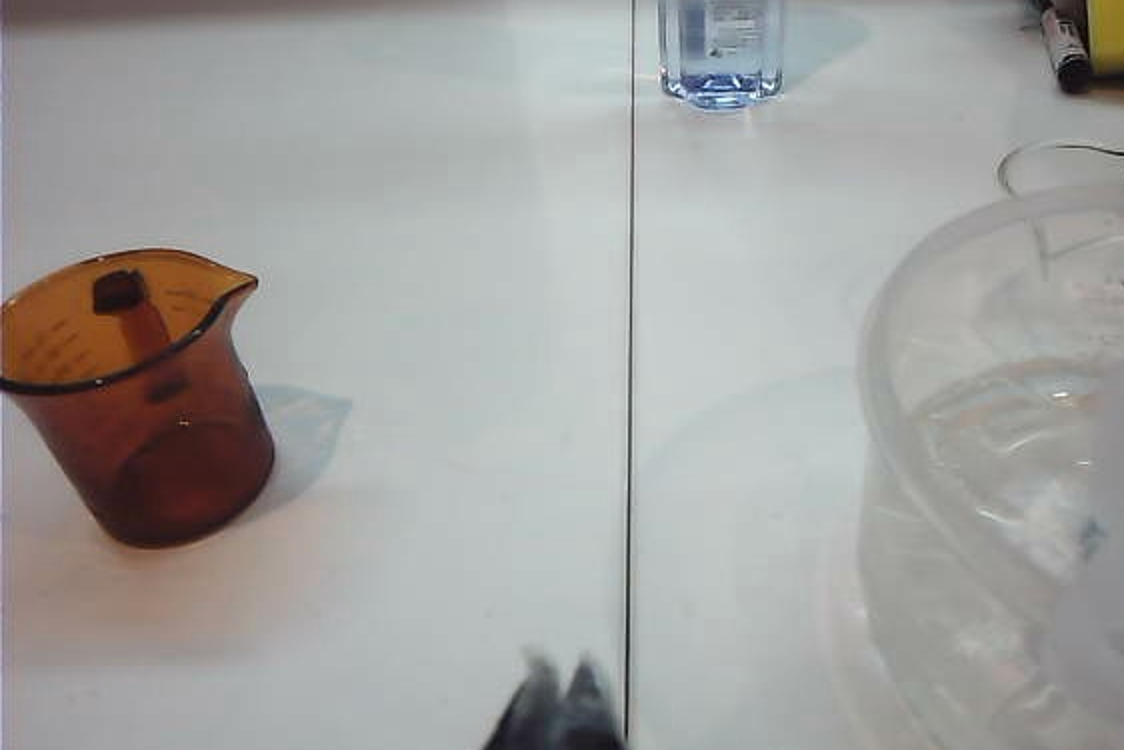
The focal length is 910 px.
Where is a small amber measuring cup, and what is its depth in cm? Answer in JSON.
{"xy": [135, 391], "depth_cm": 21.4}
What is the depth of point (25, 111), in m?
0.472
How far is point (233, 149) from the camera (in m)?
0.430
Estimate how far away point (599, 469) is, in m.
0.266
